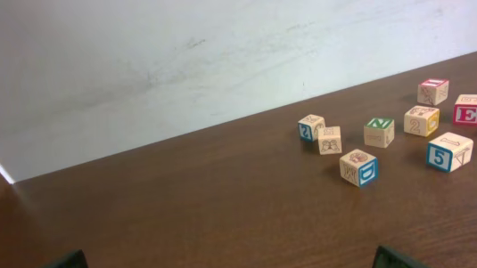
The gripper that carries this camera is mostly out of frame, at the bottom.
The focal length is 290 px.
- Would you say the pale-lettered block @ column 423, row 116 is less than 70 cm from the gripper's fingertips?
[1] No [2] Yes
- 2
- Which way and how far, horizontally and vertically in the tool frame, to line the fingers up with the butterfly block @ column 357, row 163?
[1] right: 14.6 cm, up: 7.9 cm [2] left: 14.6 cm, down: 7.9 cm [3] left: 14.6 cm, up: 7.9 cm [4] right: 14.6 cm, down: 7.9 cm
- 4
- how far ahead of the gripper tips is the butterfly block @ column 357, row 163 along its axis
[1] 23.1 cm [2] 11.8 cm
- 1
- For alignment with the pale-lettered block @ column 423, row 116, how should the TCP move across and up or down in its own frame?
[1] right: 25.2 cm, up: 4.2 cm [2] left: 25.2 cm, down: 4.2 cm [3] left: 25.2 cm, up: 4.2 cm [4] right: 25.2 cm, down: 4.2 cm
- 4
